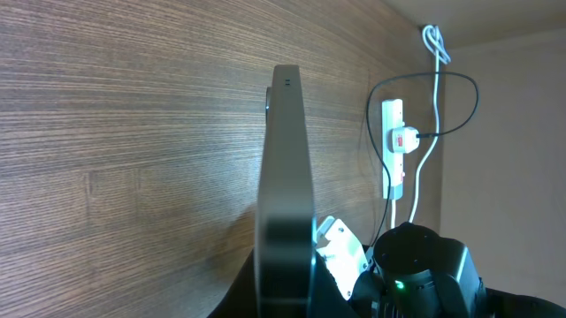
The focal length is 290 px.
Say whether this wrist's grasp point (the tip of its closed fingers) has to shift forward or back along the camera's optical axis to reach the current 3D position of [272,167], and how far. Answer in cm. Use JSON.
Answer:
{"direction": "back", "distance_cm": 2.6}

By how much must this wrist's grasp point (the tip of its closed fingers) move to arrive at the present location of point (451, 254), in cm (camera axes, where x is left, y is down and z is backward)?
(-13.2, 4.0, -12.6)

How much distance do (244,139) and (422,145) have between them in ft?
1.961

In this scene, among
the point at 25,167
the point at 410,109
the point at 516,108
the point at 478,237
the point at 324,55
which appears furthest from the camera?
the point at 478,237

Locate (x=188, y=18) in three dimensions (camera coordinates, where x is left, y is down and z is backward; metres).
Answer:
(0.091, -0.137, -0.274)

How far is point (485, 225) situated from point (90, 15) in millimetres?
1008

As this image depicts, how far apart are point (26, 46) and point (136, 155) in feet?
0.334

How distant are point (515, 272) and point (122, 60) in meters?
1.033

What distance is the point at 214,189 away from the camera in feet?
0.996

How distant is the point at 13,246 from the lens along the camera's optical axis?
192mm

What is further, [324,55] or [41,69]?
[324,55]

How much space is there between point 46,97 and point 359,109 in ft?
1.441

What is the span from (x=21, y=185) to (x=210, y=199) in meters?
0.151

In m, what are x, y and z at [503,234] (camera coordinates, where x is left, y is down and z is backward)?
(-0.622, 0.211, -0.802)

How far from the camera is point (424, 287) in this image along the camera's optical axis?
22.5 cm

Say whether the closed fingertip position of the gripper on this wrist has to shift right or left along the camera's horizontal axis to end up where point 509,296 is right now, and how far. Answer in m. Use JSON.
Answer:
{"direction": "right", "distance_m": 0.199}

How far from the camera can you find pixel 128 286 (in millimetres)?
246

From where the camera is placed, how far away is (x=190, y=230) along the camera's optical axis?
0.285m

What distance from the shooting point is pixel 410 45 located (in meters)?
0.676

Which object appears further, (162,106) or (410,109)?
(410,109)

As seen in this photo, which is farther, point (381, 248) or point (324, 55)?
point (324, 55)

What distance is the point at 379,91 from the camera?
1.867 ft

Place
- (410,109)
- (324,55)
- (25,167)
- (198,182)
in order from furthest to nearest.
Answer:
(410,109) → (324,55) → (198,182) → (25,167)

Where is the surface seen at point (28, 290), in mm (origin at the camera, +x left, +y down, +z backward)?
(178, 91, -198)

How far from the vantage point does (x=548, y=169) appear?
73.3 centimetres

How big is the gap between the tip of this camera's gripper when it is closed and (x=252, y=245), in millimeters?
262

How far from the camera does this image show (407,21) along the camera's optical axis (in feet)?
2.139
